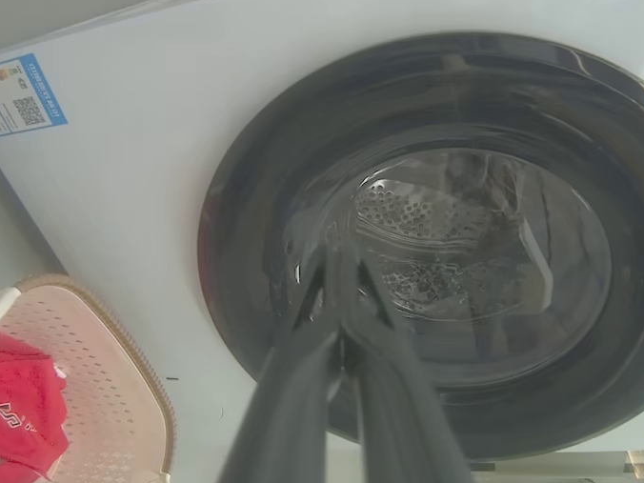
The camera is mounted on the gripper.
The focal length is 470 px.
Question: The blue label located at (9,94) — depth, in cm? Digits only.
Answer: 46.9

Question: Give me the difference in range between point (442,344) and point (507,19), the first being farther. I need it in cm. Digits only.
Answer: 20.4

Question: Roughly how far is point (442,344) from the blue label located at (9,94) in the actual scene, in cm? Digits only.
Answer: 52.5

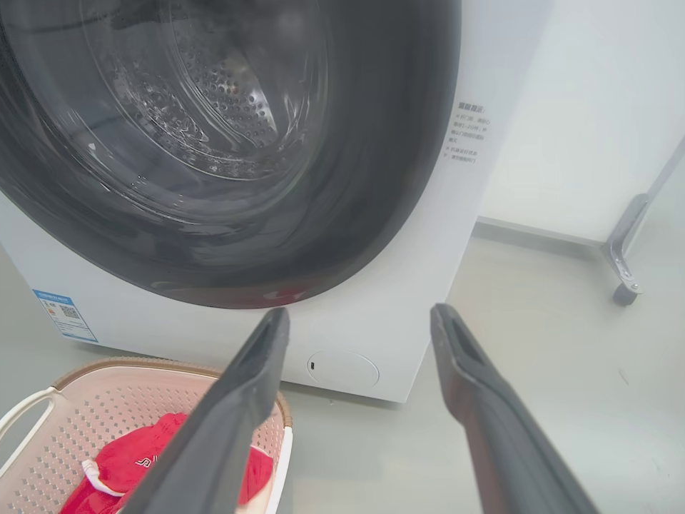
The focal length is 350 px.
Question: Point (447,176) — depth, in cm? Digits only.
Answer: 31.8

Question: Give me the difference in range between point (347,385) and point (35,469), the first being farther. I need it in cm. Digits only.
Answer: 17.2

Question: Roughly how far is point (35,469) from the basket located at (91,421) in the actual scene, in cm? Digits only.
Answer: 7.5

